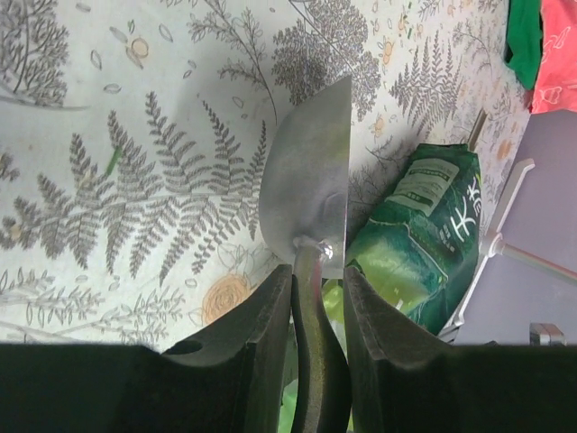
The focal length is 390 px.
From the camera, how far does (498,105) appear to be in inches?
21.25

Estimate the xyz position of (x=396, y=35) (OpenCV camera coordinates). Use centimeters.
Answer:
(8.7, -14.5, 30.5)

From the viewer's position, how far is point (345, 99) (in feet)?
0.54

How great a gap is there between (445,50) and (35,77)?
1.154 feet

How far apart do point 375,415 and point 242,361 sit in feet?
0.08

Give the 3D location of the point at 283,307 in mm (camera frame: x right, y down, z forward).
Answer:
(-1, 26, 110)

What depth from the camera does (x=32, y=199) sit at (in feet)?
0.54

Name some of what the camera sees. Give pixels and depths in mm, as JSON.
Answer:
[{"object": "glossy green bag", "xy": [417, 225], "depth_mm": 294}, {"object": "metal scoop", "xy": [309, 180], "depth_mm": 160}]

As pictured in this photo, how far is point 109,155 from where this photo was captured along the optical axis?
0.587 feet

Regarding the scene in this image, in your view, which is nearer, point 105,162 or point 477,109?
point 105,162

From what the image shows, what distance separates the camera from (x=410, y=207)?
0.30 meters

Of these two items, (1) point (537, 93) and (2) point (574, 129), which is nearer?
(1) point (537, 93)

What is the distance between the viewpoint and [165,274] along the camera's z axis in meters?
0.22

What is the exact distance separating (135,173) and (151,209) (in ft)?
0.07

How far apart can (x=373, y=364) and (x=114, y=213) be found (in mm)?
161

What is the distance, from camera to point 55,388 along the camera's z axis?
0.03 metres

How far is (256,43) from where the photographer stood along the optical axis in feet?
0.70

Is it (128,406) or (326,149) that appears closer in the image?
(128,406)
